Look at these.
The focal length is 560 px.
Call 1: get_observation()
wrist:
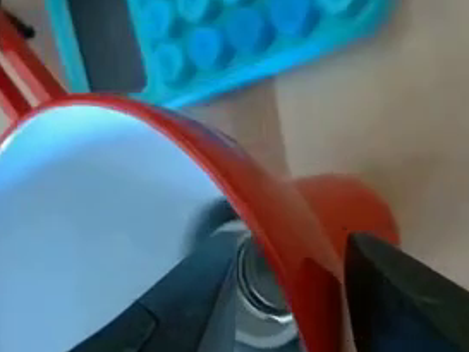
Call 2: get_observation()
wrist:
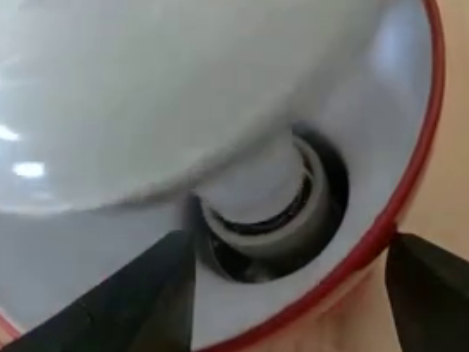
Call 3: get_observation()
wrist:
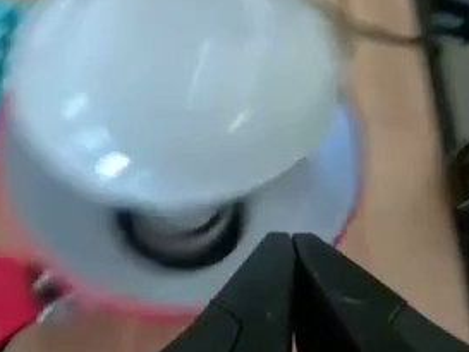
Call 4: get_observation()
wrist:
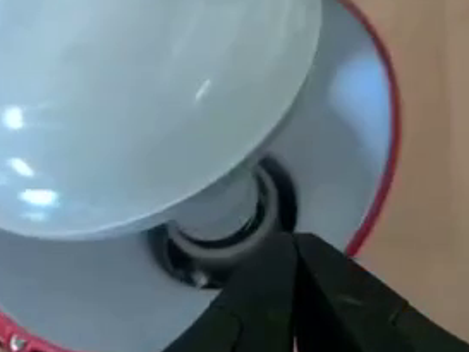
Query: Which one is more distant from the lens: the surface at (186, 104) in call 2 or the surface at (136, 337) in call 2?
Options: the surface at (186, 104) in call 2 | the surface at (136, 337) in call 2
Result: the surface at (186, 104) in call 2
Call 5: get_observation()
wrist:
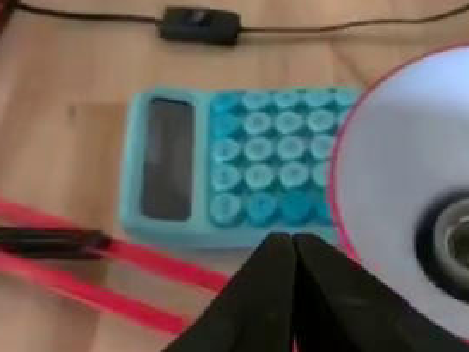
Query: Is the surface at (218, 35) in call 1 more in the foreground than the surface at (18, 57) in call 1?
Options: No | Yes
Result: Yes
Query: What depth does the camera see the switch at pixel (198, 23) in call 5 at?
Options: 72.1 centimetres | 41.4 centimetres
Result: 41.4 centimetres
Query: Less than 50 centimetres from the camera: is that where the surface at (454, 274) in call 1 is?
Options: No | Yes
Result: Yes
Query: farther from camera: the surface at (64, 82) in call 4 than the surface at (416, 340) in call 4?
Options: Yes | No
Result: Yes
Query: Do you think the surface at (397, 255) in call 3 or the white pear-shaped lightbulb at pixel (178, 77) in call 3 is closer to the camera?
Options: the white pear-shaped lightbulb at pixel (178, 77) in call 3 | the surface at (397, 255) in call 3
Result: the white pear-shaped lightbulb at pixel (178, 77) in call 3
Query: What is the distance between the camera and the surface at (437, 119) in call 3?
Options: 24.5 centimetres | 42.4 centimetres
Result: 42.4 centimetres
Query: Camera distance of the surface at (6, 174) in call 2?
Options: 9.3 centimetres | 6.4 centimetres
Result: 9.3 centimetres
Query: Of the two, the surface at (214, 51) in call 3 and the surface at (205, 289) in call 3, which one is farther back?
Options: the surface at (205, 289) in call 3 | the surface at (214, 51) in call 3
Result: the surface at (205, 289) in call 3
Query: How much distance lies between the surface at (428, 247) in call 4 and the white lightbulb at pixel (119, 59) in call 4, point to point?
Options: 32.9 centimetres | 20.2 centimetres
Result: 20.2 centimetres
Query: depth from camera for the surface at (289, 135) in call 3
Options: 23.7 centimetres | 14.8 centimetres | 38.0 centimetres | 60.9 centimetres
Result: 14.8 centimetres
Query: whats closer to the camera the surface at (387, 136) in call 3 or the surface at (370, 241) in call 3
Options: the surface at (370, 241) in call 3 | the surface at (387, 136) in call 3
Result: the surface at (370, 241) in call 3
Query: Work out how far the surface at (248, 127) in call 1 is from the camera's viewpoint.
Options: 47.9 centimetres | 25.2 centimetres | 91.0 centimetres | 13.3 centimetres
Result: 25.2 centimetres
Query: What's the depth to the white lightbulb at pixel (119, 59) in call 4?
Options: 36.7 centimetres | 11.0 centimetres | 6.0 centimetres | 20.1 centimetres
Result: 11.0 centimetres
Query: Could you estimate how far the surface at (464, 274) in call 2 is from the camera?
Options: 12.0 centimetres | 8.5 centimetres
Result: 8.5 centimetres
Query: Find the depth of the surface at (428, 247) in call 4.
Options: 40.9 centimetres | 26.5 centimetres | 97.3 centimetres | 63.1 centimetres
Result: 26.5 centimetres
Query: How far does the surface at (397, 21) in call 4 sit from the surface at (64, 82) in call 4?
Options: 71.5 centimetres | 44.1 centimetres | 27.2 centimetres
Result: 27.2 centimetres
